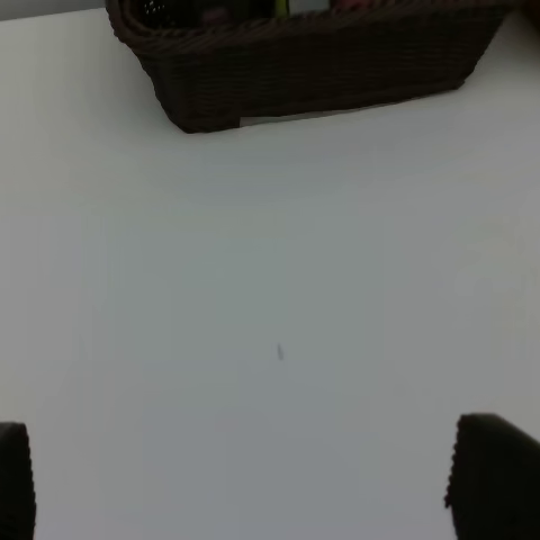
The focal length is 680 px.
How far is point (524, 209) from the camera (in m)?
0.46
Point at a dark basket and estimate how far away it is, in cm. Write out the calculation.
Location: (387, 51)
Opposite edges: (142, 66), (475, 66)
Apparent span = 475 - 142 = 333 px
Real span ~ 24.7 cm
Distance = focal length * real span / apparent span = 680 * 24.7 / 333 = 50.4 cm
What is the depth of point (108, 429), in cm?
37.9
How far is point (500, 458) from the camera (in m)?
0.10
